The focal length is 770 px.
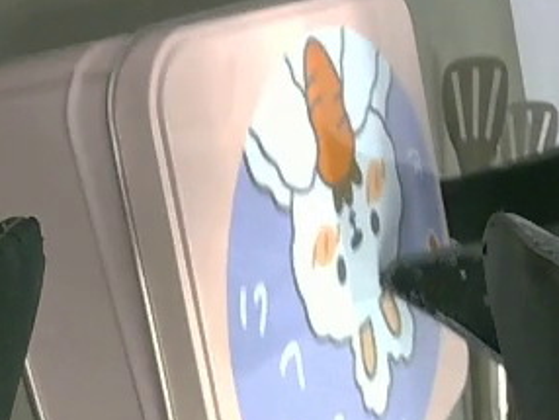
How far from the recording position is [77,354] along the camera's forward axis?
0.200m

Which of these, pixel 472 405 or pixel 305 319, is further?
pixel 472 405

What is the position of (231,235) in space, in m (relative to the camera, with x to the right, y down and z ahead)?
(-0.012, 0.006, 0.196)

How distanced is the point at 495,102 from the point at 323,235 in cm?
29.1

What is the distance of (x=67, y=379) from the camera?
0.206m

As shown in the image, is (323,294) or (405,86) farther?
(405,86)

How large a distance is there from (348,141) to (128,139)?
10.1cm

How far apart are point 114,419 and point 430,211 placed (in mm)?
167

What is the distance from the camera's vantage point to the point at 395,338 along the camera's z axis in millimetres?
281

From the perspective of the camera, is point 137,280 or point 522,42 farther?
point 522,42

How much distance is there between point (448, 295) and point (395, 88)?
3.18 inches

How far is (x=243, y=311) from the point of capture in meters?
0.200

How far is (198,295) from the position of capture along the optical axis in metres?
0.184

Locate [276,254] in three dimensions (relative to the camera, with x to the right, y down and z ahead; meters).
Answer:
(-0.001, 0.012, 0.214)

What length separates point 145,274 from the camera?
180mm

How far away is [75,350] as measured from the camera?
0.200m

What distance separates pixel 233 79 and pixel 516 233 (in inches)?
3.63

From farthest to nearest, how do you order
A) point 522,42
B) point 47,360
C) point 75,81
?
point 522,42
point 47,360
point 75,81

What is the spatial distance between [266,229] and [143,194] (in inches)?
1.79

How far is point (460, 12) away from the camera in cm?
53.3

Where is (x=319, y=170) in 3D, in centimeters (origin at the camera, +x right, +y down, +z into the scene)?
(1.2, -1.2, 23.7)

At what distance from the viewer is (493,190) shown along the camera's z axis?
1.108ft

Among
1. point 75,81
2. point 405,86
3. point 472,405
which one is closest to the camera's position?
point 75,81
